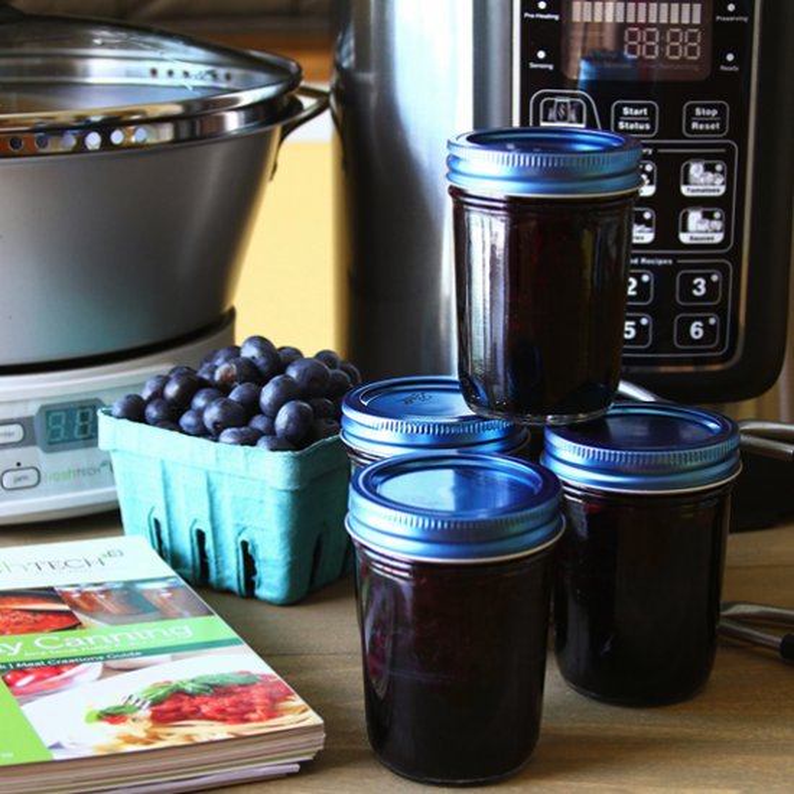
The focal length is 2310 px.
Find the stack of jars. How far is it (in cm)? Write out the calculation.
Position in the image: (521, 510)
Opposite edges: (504, 775), (562, 134)
Apparent span = sqrt((562 - 504)**2 + (775 - 134)**2) = 644 px
Actual span ~ 23.0 cm
Distance from the camera = focal length * actual span / apparent span = 2310 * 23.0 / 644 = 82.5 cm
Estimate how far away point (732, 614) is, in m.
0.903
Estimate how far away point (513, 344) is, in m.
0.841
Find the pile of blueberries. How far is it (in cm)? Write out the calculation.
Position in the image: (247, 397)
Opposite edges: (111, 409), (360, 383)
Apparent span = sqrt((360 - 111)**2 + (409 - 383)**2) = 250 px
Actual span ~ 10.2 cm
Distance from the camera = focal length * actual span / apparent span = 2310 * 10.2 / 250 = 94.2 cm
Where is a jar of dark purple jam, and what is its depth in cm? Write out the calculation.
Position in the image: (455, 611)
Opposite edges: (452, 781), (455, 452)
Apparent span = sqrt((455 - 452)**2 + (781 - 452)**2) = 329 px
Actual span ~ 11.2 cm
Distance from the camera = focal length * actual span / apparent span = 2310 * 11.2 / 329 = 78.6 cm
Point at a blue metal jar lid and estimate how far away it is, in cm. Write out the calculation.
Position in the image: (454, 507)
Opposite edges: (350, 507), (560, 510)
Apparent span = sqrt((560 - 350)**2 + (510 - 507)**2) = 210 px
Actual span ~ 7.1 cm
Distance from the camera = focal length * actual span / apparent span = 2310 * 7.1 / 210 = 78.1 cm
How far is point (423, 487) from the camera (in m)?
0.803
